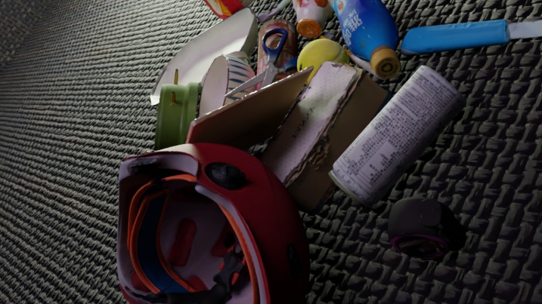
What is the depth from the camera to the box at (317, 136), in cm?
78.7
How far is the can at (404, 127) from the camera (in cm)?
68.5
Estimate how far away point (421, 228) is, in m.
0.57
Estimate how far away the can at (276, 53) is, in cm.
96.4
